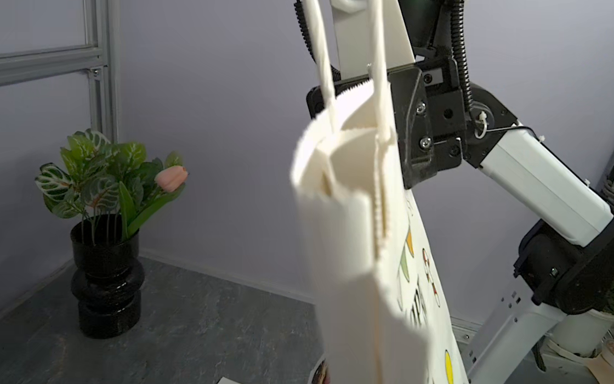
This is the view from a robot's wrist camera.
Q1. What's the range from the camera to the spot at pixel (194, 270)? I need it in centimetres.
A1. 89.1 cm, roughly.

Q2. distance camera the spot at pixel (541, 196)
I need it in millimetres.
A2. The spot at pixel (541, 196) sits about 334 mm away.

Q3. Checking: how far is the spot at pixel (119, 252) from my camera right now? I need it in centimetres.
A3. The camera is 66.0 cm from the spot at pixel (119, 252).

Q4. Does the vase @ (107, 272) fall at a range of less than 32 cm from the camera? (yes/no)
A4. No

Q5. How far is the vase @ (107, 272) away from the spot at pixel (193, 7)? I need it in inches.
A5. It comes to 17.8 in.

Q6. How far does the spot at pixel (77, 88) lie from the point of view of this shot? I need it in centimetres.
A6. It's 77.4 cm away.

